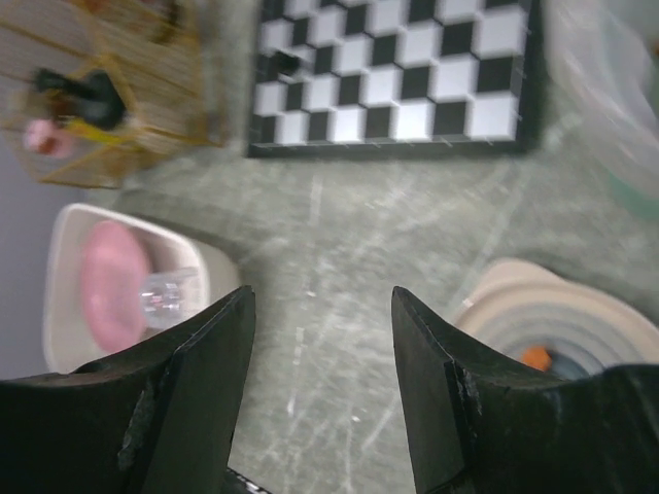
**Question:** Can you tell how far the surface at (175, 167) is from the camera? No need to be exact. Don't use digits.
**Answer:** Fifty-nine centimetres

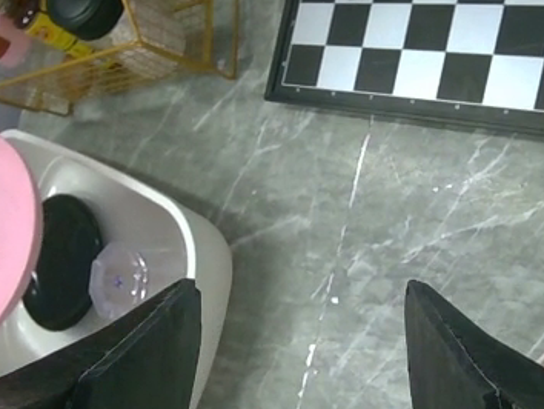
**Question:** Can you tell how far the surface at (0, 305) is from the camera? No need to be exact. Don't use digits.
**Answer:** Forty-nine centimetres

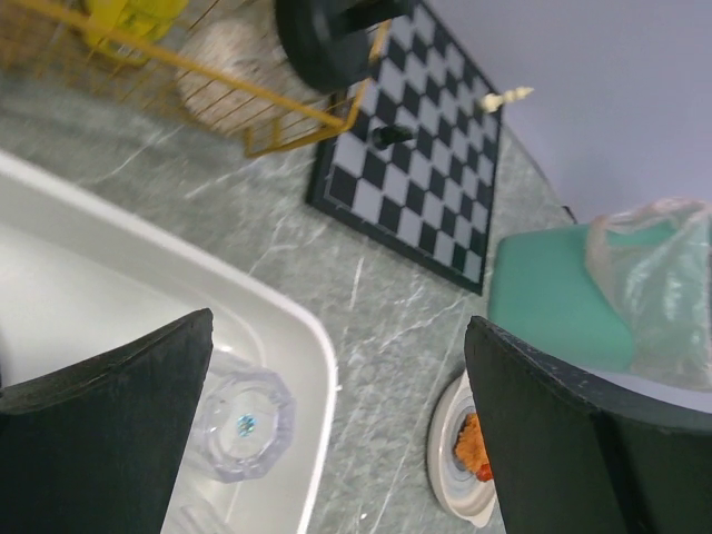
**Question:** Can you tell how far the surface at (213, 154) is from the camera? No need to be exact. Don't use digits.
**Answer:** Thirty-four centimetres

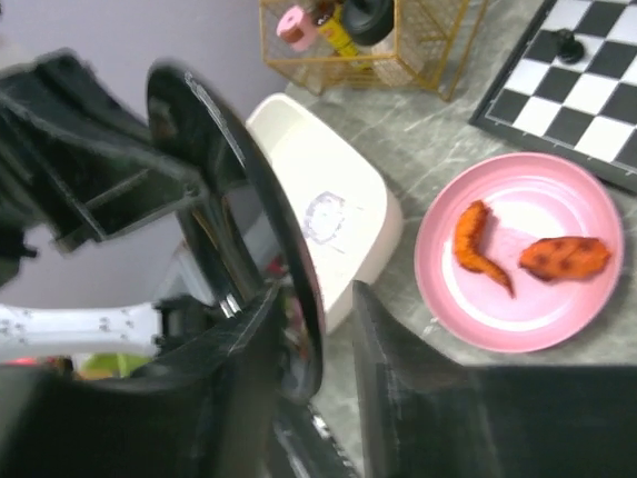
**Question:** Can you tell how far the surface at (266, 126) is from the camera? No need to be exact. Don't use digits.
**Answer:** Seventy-two centimetres

